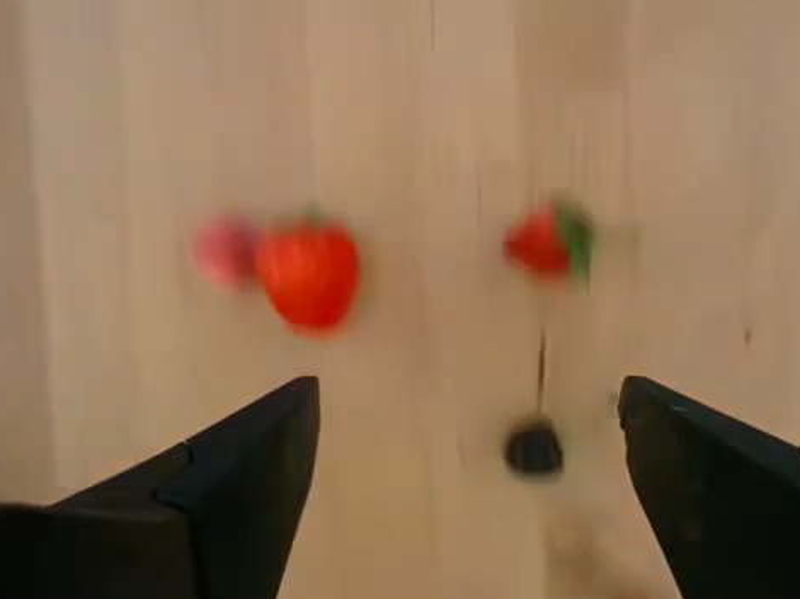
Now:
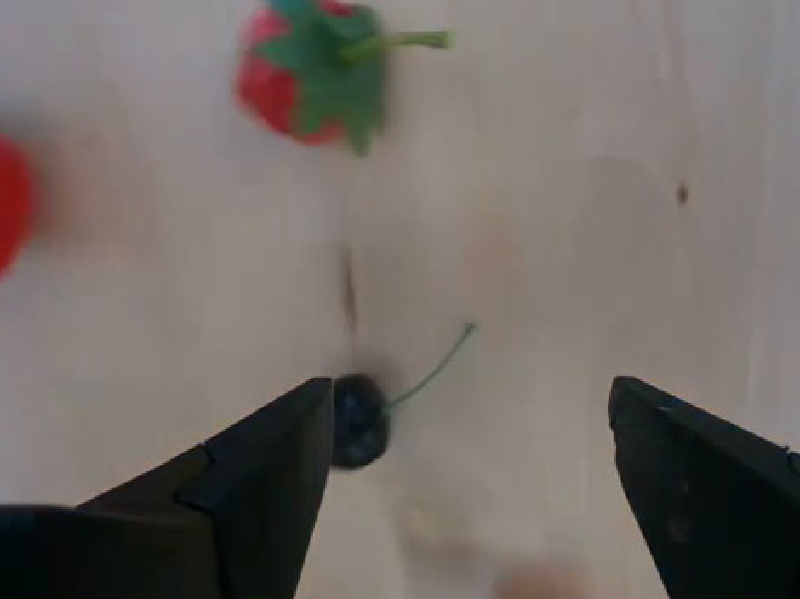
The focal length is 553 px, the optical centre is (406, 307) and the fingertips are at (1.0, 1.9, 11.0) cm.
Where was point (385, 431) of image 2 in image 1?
[560, 459]
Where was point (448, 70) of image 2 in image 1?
[624, 258]
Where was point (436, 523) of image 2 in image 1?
[574, 542]
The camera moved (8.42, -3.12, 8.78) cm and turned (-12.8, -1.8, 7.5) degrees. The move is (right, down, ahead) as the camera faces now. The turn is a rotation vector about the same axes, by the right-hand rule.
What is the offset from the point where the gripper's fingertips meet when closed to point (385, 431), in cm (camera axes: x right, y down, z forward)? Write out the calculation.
Match in image 1: (560, 459)
Lens distortion: small
Without the rotation = (560, 459) rotated by (12.8, 1.8, -7.5) degrees = (584, 311)
Parallax in x = 584 - 385 = 199 px
Pixels from centre = 584 - 406 = 178 px
Depth = (focal length × move right - pixels from centre × move ahead) / parallax = (553 × 8.42 - 178 × 8.78) / 199 = (4656.26 - 1562.84) / 199 = 3093.42 / 199 = 15.5 cm
Right of the camera = (x - centre x) × depth / focal length = (385 - 406) × 15.5 / 553 = -0.6 cm
Down from the camera = (y - centre y) × depth / focal length = (431 - 307) × 15.5 / 553 = 3.5 cm
Offset = (right, down, depth) - fingertips = (-0.6, 3.5, 15.5) - (1.0, 1.9, 11.0) = (-1.6, 1.6, 4.5) cm
Would closing now pinch that exact spot? no
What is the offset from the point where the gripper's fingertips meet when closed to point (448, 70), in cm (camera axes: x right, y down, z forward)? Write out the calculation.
Match in image 1: (624, 258)
Lens distortion: small
Without the rotation = (624, 258) rotated by (12.8, 1.8, -7.5) degrees = (639, 96)
Parallax in x = 639 - 448 = 191 px
Pixels from centre = 639 - 406 = 233 px
Depth = (focal length × move right - pixels from centre × move ahead) / parallax = (553 × 8.42 - 233 × 8.78) / 191 = (4656.26 - 2045.74) / 191 = 2610.52 / 191 = 13.7 cm
Right of the camera = (x - centre x) × depth / focal length = (448 - 406) × 13.7 / 553 = 1.0 cm
Down from the camera = (y - centre y) × depth / focal length = (70 - 307) × 13.7 / 553 = -5.9 cm
Offset = (right, down, depth) - fingertips = (1.0, -5.9, 13.7) - (1.0, 1.9, 11.0) = (0.0, -7.8, 2.7) cm
Would closing now pinch that exact spot? no
